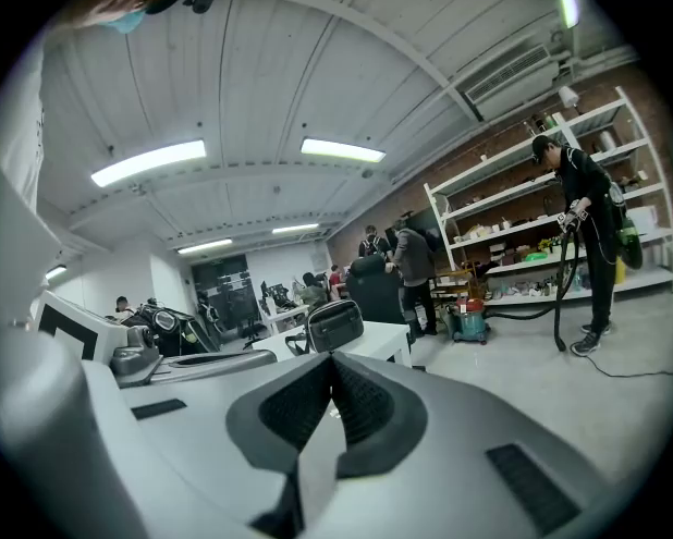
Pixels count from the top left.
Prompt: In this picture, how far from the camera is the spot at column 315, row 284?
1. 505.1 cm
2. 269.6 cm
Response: 2

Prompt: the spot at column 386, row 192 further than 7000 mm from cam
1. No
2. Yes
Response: 1

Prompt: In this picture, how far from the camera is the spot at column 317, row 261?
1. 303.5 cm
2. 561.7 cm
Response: 2

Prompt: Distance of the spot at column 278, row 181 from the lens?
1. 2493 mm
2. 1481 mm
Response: 1

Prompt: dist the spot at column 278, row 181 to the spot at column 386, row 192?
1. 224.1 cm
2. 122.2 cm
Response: 1

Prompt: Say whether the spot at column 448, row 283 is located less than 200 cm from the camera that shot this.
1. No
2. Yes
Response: 1

